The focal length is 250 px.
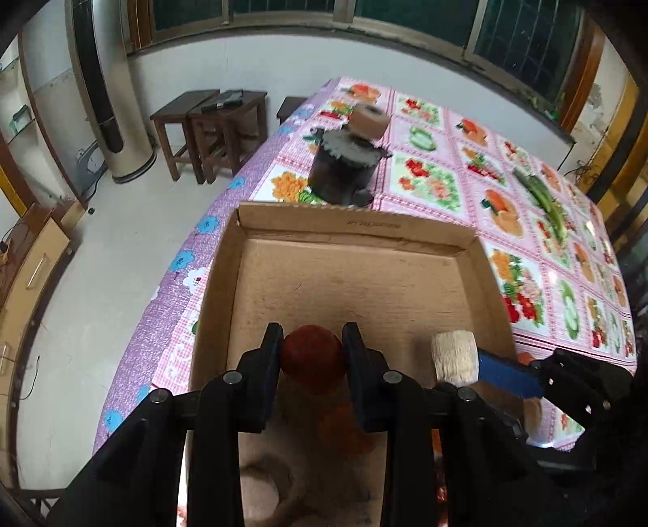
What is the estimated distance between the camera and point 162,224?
1.16m

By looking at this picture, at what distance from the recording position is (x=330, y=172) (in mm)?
208

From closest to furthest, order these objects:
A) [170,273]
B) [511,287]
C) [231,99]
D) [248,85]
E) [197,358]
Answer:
[197,358], [170,273], [511,287], [231,99], [248,85]

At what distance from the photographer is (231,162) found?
1.21 meters

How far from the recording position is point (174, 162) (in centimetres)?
123.9

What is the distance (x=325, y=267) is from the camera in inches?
7.40

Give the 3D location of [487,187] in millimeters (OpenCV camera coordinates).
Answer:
(263, -117, 293)

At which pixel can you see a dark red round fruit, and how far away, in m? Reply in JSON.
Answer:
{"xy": [312, 359], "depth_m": 0.098}

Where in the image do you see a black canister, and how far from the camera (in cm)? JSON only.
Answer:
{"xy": [344, 170], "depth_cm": 20.2}

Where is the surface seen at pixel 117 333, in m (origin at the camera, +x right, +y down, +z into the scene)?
(-0.859, 0.298, 0.831)

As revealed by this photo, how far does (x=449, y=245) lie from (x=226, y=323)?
0.619 ft

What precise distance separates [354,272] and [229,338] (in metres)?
0.10

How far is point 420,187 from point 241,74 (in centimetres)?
132.7

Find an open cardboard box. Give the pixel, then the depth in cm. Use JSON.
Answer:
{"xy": [357, 227], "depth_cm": 18.2}

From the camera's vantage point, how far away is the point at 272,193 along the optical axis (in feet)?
0.74

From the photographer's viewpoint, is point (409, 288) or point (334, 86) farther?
point (334, 86)

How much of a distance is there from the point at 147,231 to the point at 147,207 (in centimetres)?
19.6

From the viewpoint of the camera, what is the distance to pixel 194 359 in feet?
0.36

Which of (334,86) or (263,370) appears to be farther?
(334,86)

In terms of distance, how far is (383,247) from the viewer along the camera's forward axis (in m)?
0.20
